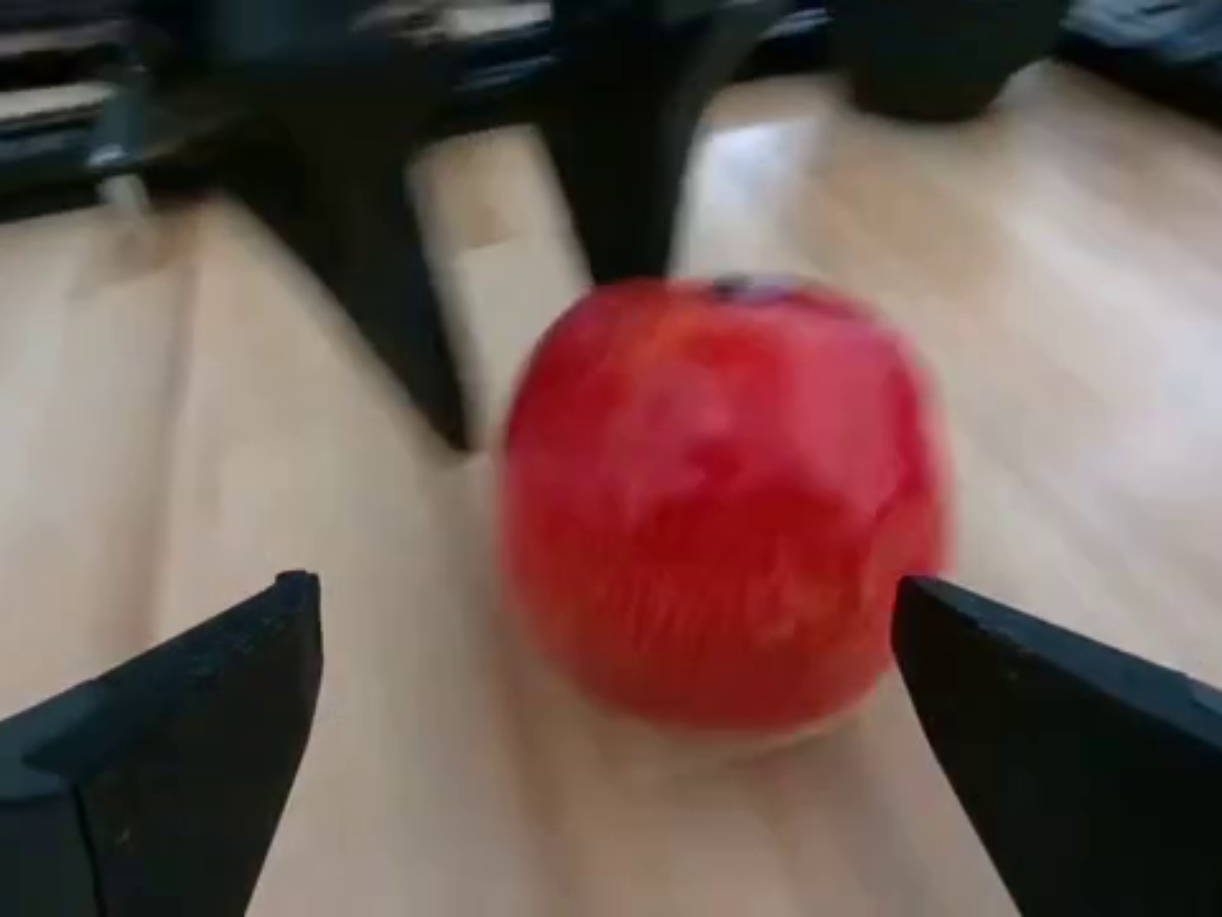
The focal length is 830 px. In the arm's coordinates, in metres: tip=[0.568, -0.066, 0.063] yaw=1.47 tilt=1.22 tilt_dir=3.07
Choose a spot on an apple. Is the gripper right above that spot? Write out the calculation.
Apple: pixel (716, 497)
Where the gripper would land: (628, 691)
Error right in the image ≈ 0.015 m
Error up in the image ≈ 0.016 m
Image right, in the arm's axes = (cos(yaw), sin(yaw)) = (cos(1.47), sin(1.47)) = (0.101, 0.995)
Image up, in the arm's axes = (-sin(yaw), cos(yaw)) = (-0.995, 0.101)
Move = error right × image right + error up × image up = 0.015 × (0.101, 0.995) + 0.016 × (-0.995, 0.101) = (-0.014, 0.017) m
Goal = tip + move = (0.568, -0.066) + (-0.014, 0.017) = (0.554, -0.049) m
Distance to move = √((-0.014)² + 0.017²) = 0.022 m
Lined up (within 0.02 m)? 0.022 ≥ 0.02, so no
